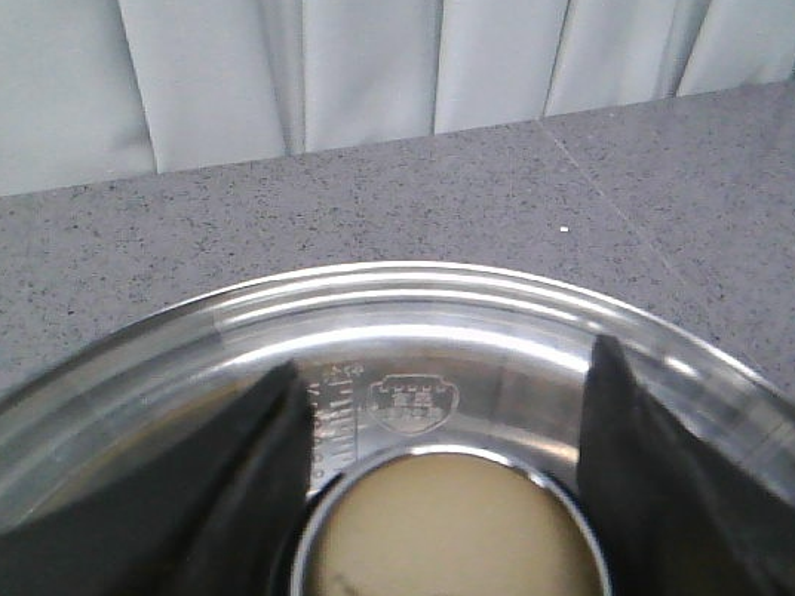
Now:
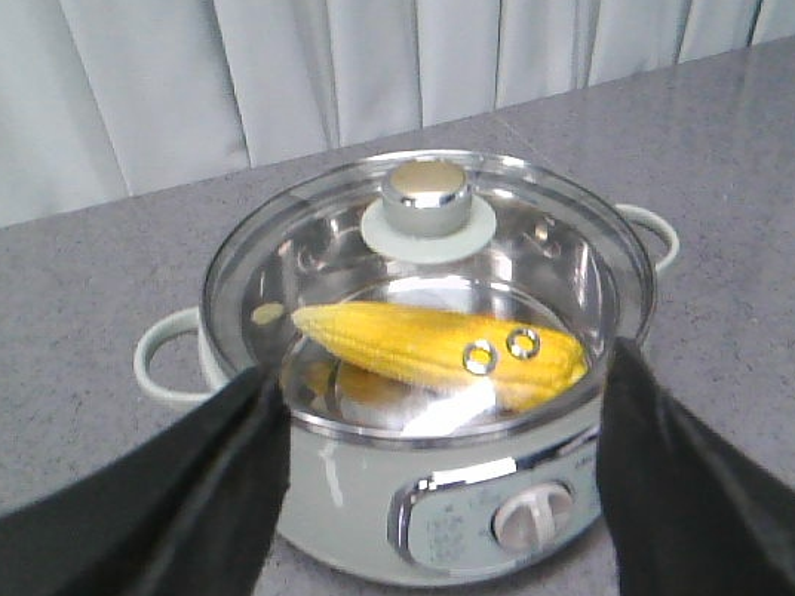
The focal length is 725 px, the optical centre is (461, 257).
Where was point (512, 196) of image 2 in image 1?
hidden
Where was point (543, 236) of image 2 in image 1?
hidden
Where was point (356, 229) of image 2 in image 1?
hidden
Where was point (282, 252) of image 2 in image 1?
hidden
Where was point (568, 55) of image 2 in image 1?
[659, 50]
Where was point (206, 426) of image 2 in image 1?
on the gripper
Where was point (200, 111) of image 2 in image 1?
[68, 79]
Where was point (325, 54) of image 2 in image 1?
[291, 6]
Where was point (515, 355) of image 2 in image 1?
out of view
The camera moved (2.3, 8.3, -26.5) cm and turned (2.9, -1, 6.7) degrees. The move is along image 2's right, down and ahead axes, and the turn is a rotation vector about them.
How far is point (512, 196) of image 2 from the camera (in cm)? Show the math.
In image 1: hidden, so can't triangulate
Depth ≈ 46.5 cm
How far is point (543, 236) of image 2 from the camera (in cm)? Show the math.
In image 1: hidden, so can't triangulate
Depth ≈ 45.9 cm
